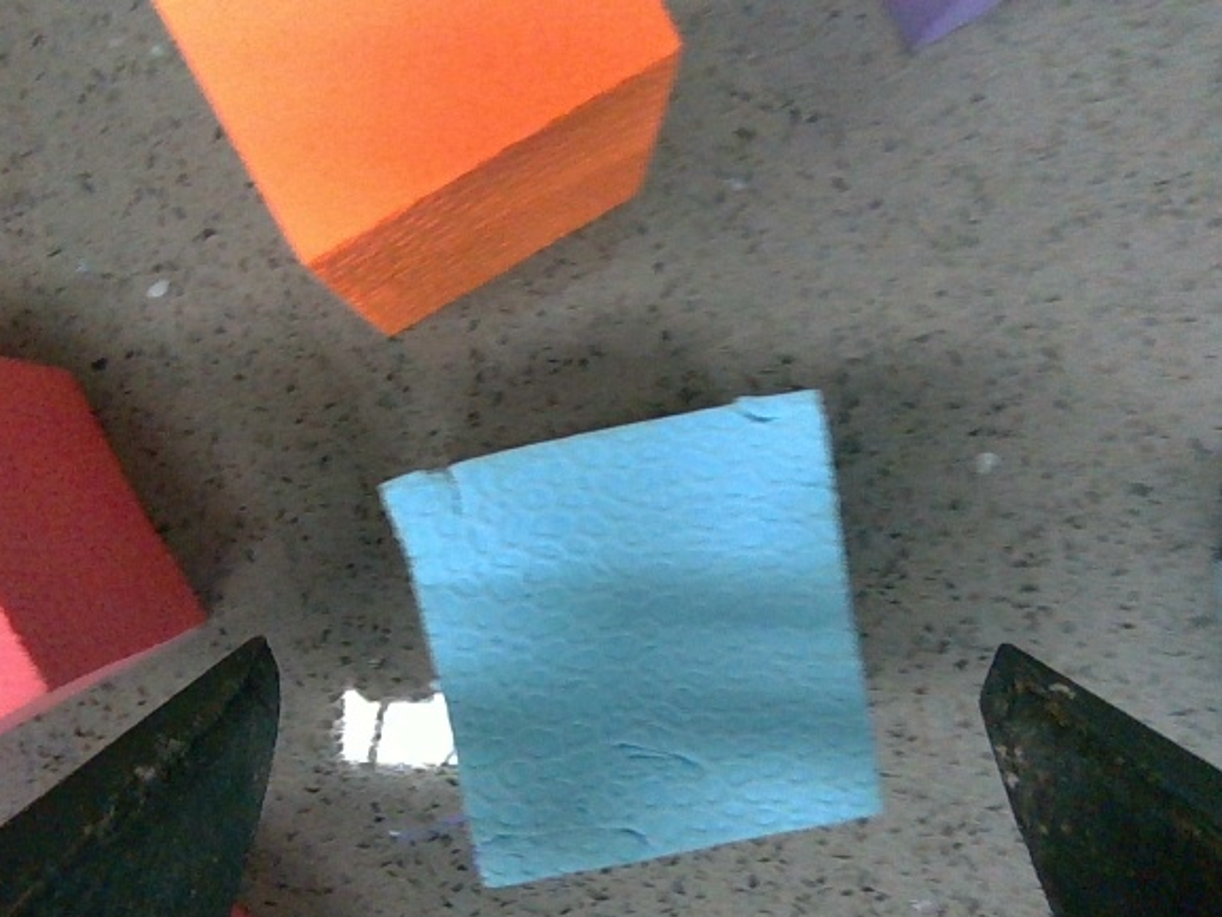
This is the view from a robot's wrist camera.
- the blue block @ (x=636, y=587) physical width (centimeters): 5
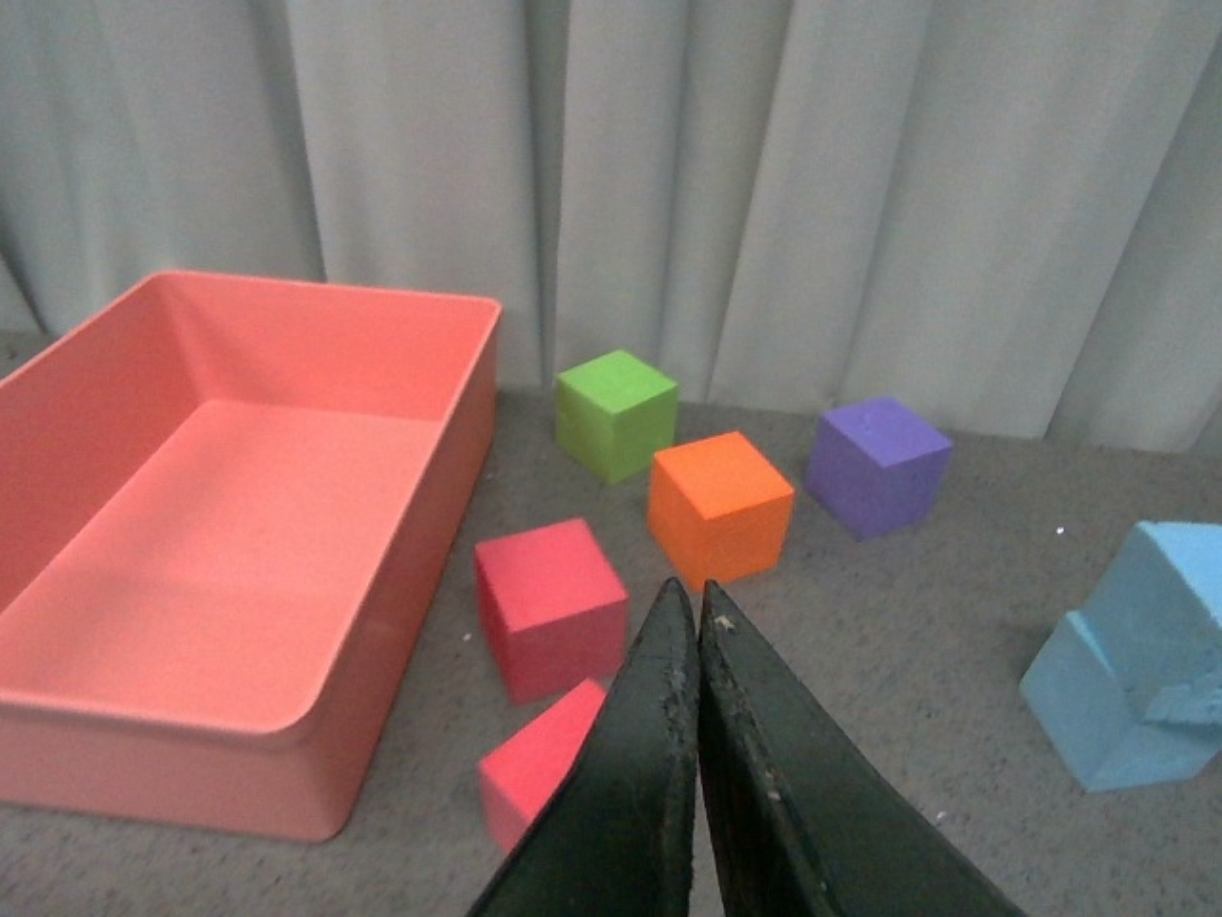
- the purple cube @ (x=875, y=469) physical width (centimeters): 9
